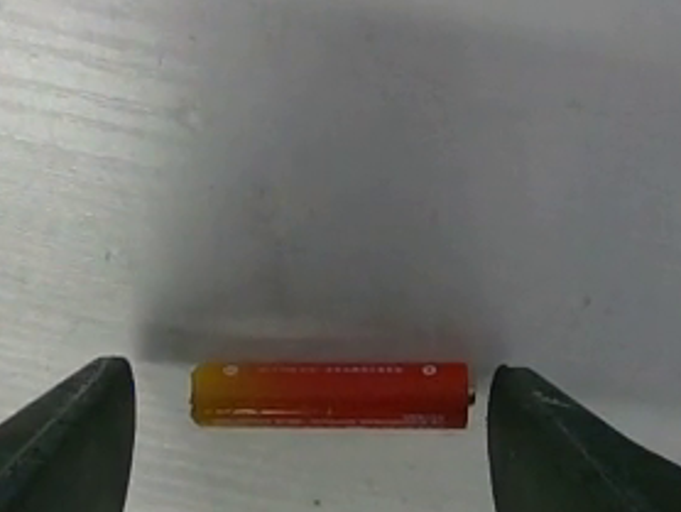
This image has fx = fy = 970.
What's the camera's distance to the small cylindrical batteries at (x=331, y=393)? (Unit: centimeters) 14.9 centimeters.
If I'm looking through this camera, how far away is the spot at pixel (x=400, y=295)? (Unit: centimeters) 14.7 centimeters.
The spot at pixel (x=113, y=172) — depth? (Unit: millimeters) 139 millimeters.
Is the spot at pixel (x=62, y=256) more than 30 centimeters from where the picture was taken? No.
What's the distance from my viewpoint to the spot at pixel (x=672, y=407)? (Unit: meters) 0.154 meters.
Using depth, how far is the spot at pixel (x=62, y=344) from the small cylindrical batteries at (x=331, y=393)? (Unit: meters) 0.045 meters.
